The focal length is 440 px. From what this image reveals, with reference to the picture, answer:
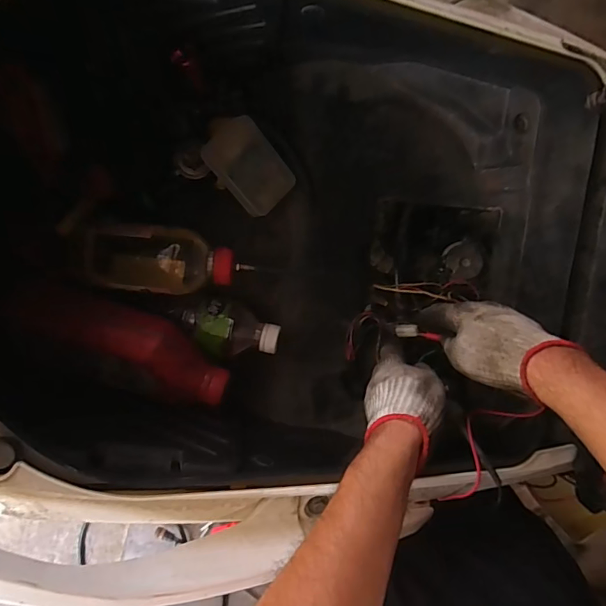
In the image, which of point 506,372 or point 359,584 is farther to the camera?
point 506,372

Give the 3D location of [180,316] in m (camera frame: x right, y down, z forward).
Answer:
(-0.135, 0.015, 0.487)

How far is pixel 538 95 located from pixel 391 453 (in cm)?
44.7

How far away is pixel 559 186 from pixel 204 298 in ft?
1.324

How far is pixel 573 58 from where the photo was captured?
0.411 m

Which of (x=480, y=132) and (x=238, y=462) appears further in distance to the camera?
(x=480, y=132)

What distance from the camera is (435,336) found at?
1.629 ft

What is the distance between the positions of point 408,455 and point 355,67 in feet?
1.387

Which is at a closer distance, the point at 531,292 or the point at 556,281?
the point at 556,281

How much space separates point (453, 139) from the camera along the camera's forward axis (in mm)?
565

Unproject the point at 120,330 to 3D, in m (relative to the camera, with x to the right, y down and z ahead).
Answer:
(-0.186, 0.028, 0.452)

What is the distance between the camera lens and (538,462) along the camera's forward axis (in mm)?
464

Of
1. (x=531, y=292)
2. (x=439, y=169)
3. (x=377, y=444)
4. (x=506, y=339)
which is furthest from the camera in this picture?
(x=439, y=169)

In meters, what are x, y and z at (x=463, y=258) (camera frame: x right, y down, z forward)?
(0.236, -0.066, 0.654)

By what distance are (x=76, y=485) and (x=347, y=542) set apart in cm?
19.9

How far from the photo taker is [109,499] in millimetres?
345

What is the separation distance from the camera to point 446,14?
368mm

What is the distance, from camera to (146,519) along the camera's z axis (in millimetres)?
385

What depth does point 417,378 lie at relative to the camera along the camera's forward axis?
0.410 metres

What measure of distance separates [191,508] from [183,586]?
0.064m

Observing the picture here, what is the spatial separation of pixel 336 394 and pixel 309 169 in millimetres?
275

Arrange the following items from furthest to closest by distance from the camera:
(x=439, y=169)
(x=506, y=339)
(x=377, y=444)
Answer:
1. (x=439, y=169)
2. (x=506, y=339)
3. (x=377, y=444)

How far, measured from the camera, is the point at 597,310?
0.486 m
